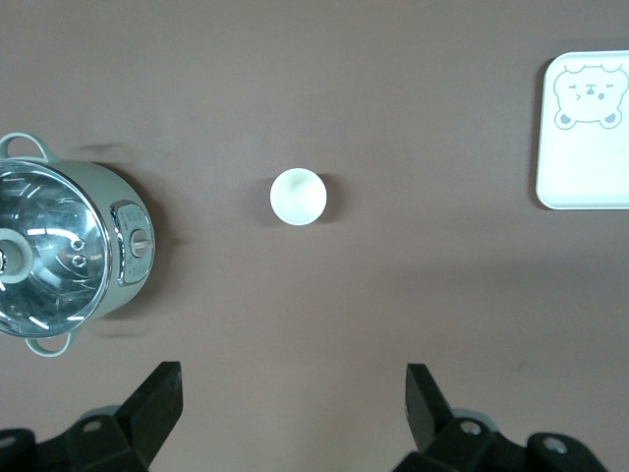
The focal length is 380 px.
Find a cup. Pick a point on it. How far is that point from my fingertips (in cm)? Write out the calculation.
Where the fingertips would meet: at (293, 384), depth ~ 16.4 cm
Cup: at (297, 195), depth ~ 53.1 cm
Forward = object depth - fingertip depth = 53.1 - 16.4 = 36.7 cm
Right of the fingertips ~ -1.8 cm
Down from the fingertips ~ -12.5 cm
Total distance = sqrt(forward**2 + right**2 + down**2) = sqrt(36.7**2 + (-1.8)**2 + (-12.5)**2) = 38.8 cm
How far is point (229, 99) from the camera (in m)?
0.59
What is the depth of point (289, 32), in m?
0.57
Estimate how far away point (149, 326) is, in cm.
65.3
